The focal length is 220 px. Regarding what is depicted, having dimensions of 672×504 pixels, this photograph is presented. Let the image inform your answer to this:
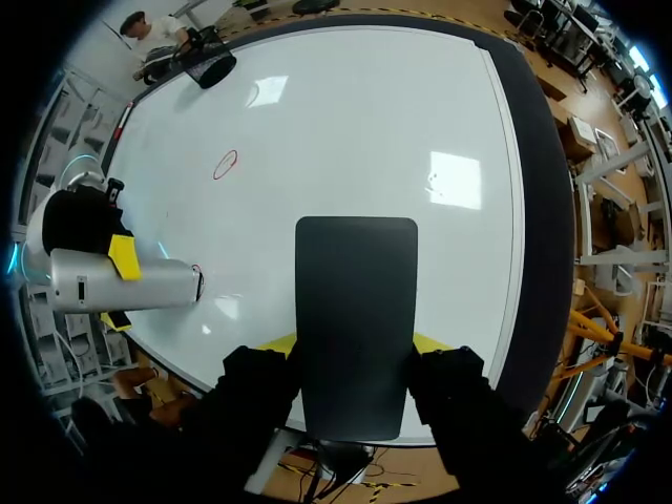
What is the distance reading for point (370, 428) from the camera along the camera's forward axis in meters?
0.086

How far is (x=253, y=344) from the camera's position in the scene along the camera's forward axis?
0.701 feet

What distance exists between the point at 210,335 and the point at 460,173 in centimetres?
33.7

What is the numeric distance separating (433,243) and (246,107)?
0.288 meters

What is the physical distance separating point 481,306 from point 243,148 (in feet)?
1.032

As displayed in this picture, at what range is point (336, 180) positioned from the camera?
0.206 meters

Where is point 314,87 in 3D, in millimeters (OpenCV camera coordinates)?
(-43, -204, 216)

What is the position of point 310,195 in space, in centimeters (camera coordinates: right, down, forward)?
(-3.8, -5.5, 20.9)

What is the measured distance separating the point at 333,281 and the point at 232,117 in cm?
28.7

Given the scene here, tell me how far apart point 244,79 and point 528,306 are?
48.6cm

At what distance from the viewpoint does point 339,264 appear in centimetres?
8.9

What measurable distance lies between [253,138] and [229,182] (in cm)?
6.1

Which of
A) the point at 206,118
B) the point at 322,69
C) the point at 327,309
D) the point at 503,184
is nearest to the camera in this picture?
the point at 327,309

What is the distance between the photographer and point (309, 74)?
0.219 metres

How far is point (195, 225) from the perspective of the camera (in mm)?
229

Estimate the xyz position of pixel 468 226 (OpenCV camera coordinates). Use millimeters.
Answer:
(114, -25, 188)

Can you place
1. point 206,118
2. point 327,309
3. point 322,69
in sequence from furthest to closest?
point 206,118, point 322,69, point 327,309

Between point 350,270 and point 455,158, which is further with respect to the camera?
point 455,158

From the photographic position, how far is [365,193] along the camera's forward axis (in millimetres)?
202

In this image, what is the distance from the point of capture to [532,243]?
178 millimetres

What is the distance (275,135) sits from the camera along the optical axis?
0.219m

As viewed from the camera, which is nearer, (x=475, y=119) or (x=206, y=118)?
(x=475, y=119)

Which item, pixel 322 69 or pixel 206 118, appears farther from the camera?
pixel 206 118
